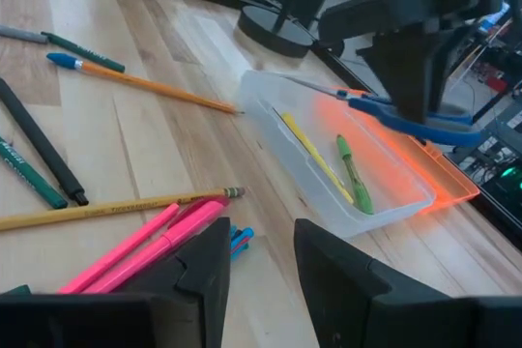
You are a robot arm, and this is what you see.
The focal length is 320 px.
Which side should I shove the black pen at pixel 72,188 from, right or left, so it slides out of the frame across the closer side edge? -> Right
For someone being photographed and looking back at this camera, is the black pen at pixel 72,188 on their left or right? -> Right
